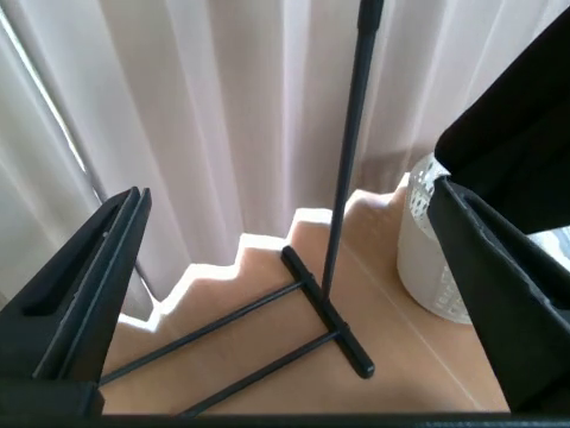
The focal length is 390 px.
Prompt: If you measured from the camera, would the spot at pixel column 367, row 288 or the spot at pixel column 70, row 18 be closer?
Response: the spot at pixel column 70, row 18

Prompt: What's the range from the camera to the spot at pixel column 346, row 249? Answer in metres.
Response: about 1.178 m

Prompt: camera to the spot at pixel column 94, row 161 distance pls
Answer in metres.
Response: about 0.617 m

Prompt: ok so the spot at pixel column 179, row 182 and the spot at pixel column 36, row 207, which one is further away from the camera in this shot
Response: the spot at pixel column 179, row 182

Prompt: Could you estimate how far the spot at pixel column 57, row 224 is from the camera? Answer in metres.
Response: about 0.714 m

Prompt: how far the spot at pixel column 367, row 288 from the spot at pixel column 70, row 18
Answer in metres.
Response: about 0.912 m

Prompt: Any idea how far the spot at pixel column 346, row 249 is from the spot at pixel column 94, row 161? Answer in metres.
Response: about 0.768 m

